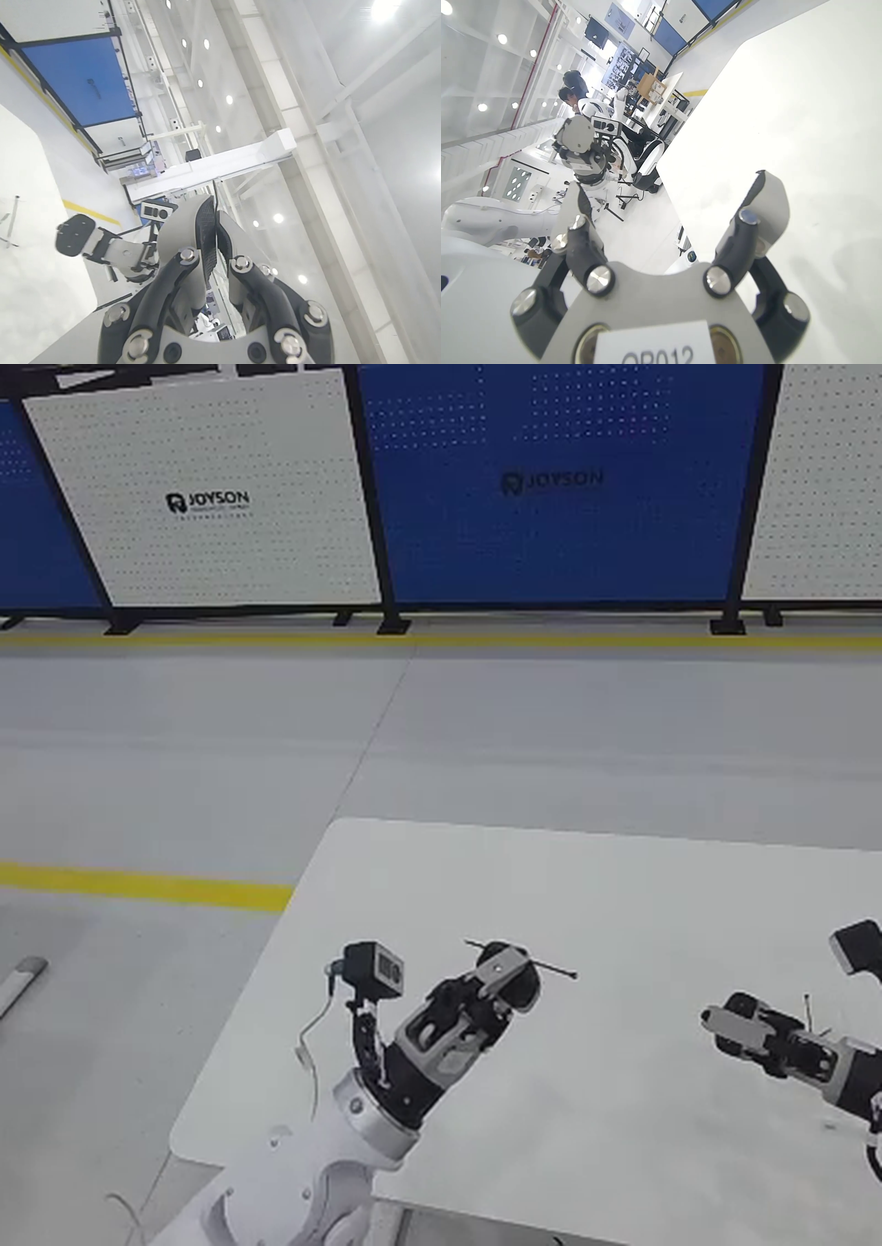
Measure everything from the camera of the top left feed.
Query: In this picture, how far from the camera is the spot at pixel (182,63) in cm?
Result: As far as I can tell, the spot at pixel (182,63) is 552 cm from the camera.
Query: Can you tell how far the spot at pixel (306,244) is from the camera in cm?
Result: The estimated depth of the spot at pixel (306,244) from the camera is 329 cm.
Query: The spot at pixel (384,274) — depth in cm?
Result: Along the camera's viewing axis, the spot at pixel (384,274) is 258 cm out.
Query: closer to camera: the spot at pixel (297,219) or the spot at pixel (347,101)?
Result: Weighing the spot at pixel (297,219) against the spot at pixel (347,101) for camera distance, the nearer is the spot at pixel (347,101).
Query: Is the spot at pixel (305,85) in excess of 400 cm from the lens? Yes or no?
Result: No.
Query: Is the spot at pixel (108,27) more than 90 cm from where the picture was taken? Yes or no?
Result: Yes.
